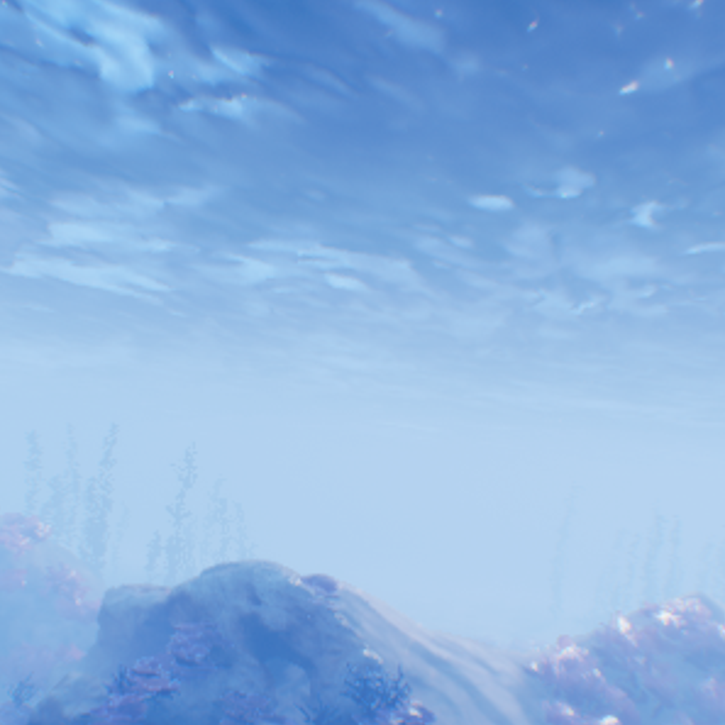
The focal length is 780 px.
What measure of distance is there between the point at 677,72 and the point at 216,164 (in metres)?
8.65

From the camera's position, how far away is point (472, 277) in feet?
76.9

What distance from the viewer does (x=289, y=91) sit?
13.8 m

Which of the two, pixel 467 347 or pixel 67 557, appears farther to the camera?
pixel 467 347

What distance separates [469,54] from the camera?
1257 cm

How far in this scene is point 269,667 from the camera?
1187cm

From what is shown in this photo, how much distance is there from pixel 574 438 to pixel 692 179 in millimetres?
48812

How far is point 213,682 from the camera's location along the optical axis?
37.0 ft

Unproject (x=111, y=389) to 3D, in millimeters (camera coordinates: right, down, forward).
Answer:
(-20023, 2310, 59865)

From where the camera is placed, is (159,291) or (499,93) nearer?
(499,93)

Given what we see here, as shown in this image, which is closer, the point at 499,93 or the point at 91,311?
the point at 499,93

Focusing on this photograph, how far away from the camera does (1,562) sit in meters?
21.0

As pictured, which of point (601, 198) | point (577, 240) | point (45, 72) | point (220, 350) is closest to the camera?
point (45, 72)

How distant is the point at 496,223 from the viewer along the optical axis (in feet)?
62.9

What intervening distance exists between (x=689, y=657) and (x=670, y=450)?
2042 inches

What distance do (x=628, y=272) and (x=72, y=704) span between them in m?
17.5

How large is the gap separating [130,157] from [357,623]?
35.1 feet

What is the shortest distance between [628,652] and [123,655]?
10.2m

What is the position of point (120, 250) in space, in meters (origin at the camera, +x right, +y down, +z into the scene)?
(-7.33, -3.24, 23.32)

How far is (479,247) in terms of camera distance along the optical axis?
20929 mm

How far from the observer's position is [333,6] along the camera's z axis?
455 inches

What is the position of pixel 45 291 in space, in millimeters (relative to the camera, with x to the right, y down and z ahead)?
(-12270, -2608, 29294)

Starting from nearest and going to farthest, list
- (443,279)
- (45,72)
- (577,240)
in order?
(45,72)
(577,240)
(443,279)
